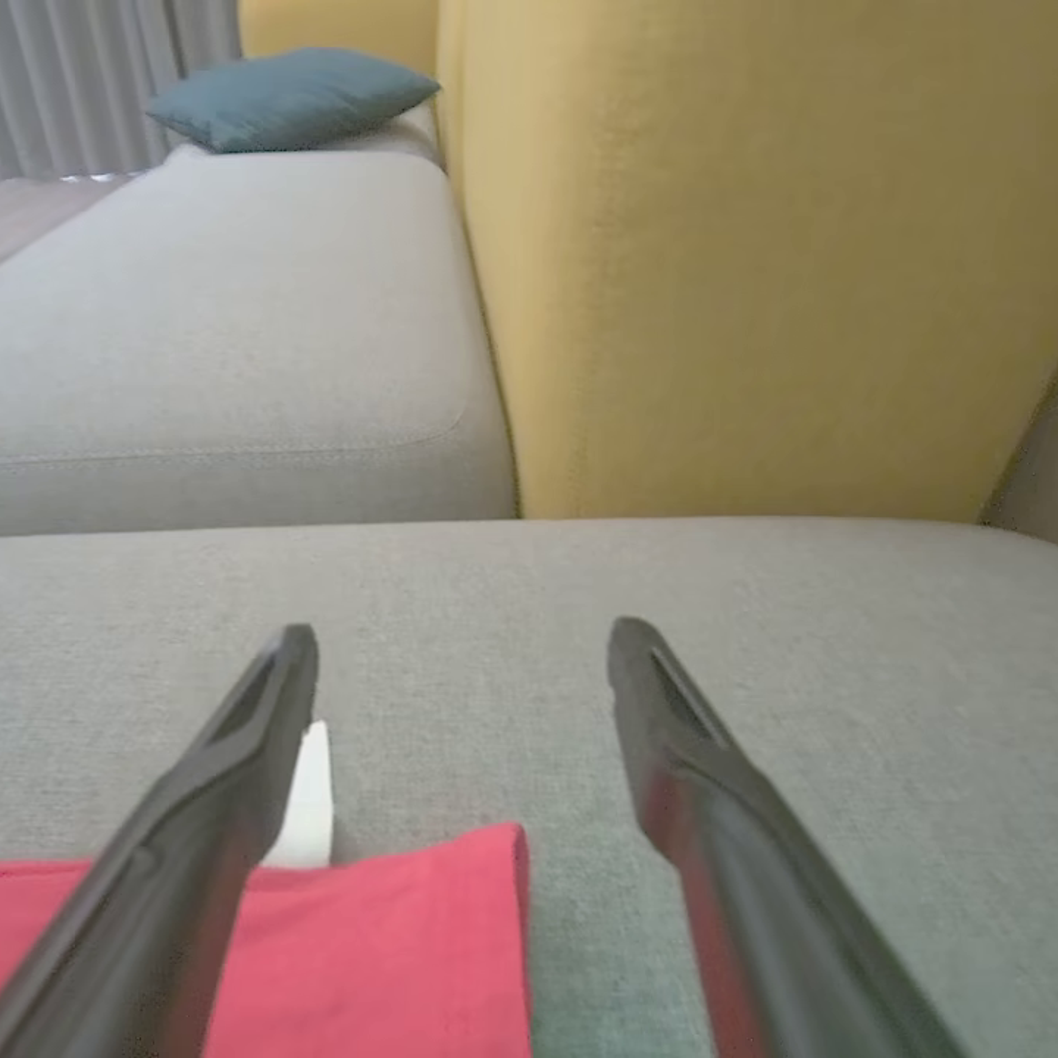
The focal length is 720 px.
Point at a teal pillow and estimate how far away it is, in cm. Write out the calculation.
Position in the image: (291, 100)
Edges: (168, 126), (419, 75)
Size in the image = √((419 − 168)² + (126 − 75)²) = 256 px
Physical size ≈ 50.2 cm
Distance = focal length × physical size / size in the image = 720 × 50.2 / 256 = 141.2 cm
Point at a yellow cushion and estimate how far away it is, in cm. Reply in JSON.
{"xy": [800, 188], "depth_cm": 34.0}
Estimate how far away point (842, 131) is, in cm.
32.5
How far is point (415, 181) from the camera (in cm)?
111.2
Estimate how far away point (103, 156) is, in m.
3.101
